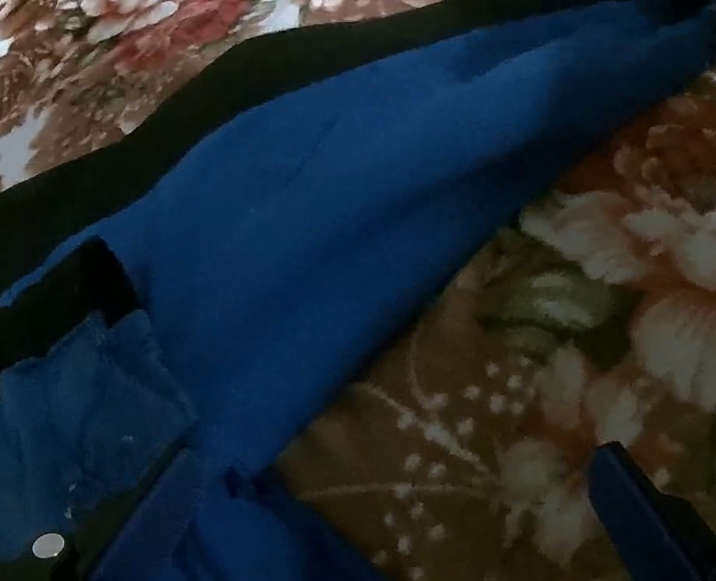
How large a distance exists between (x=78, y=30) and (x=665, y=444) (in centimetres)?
60.8

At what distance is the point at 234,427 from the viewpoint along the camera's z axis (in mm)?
151

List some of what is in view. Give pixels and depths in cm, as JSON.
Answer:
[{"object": "flowered blanket", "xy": [660, 348], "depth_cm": 14.9}, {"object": "trousers", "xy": [310, 208], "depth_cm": 18.0}]

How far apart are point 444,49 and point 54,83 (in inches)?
14.92

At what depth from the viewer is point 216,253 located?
188 mm

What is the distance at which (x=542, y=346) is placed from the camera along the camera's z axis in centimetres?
15.7

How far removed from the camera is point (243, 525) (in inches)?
5.28

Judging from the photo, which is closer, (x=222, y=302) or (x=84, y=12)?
(x=222, y=302)

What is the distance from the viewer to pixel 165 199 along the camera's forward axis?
0.708 feet

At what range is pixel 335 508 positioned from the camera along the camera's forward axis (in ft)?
0.460

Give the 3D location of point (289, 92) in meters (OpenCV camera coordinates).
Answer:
(-0.038, -0.107, 0.240)

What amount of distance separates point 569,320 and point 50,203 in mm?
286

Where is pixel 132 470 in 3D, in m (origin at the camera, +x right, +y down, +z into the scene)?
(-0.069, 0.053, 0.126)

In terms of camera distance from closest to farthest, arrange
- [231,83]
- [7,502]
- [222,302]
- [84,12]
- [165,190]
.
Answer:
1. [7,502]
2. [222,302]
3. [165,190]
4. [231,83]
5. [84,12]

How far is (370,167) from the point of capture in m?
0.178

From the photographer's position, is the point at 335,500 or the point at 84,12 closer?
the point at 335,500

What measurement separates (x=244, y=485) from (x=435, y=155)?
136 millimetres

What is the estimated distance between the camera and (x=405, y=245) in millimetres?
172
